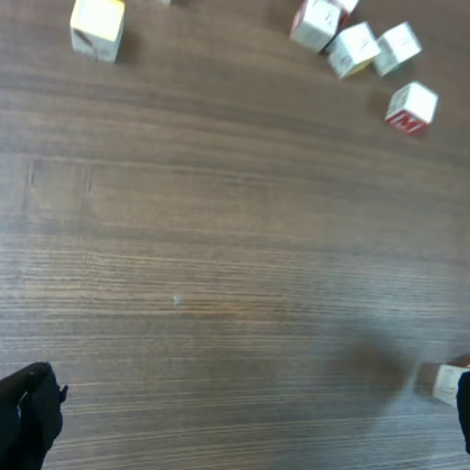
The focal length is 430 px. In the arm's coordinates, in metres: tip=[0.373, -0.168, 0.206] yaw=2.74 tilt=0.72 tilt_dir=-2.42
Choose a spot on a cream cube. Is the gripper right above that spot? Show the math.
Cream cube: pixel (103, 33)
Where the gripper would land: (151, 336)
Offset right in the picture ≈ -0.048 m
Offset up in the picture ≈ 0.203 m
Picture right, in the arm's axes = (cos(yaw), sin(yaw)) = (cos(2.74), sin(2.74)) = (-0.920, 0.391)
Picture up, in the arm's axes = (-sin(yaw), cos(yaw)) = (-0.391, -0.920)
Move = offset right × picture right + offset up × picture up = -0.048 × (-0.920, 0.391) + 0.203 × (-0.391, -0.920) = (-0.035, -0.206) m
Goal = tip + move = (0.373, -0.168) + (-0.035, -0.206) = (0.338, -0.374) m
Distance to move = √((-0.035)² + (-0.206)²) = 0.209 m
Lined up (within 0.02 m)? 0.209 ≥ 0.02, so no
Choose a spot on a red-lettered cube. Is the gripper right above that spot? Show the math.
Red-lettered cube: pixel (414, 102)
Where the gripper would land: (151, 336)
Offset right in the picture ≈ 0.213 m
Offset up in the picture ≈ 0.204 m
Picture right, in the arm's axes = (cos(yaw), sin(yaw)) = (cos(2.74), sin(2.74)) = (-0.920, 0.391)
Picture up, in the arm's axes = (-sin(yaw), cos(yaw)) = (-0.391, -0.920)
Move = offset right × picture right + offset up × picture up = 0.213 × (-0.920, 0.391) + 0.204 × (-0.391, -0.920) = (-0.276, -0.104) m
Goal = tip + move = (0.373, -0.168) + (-0.276, -0.104) = (0.097, -0.272) m
Distance to move = √((-0.276)² + (-0.104)²) = 0.295 m
Lined up (within 0.02 m)? 0.295 ≥ 0.02, so no
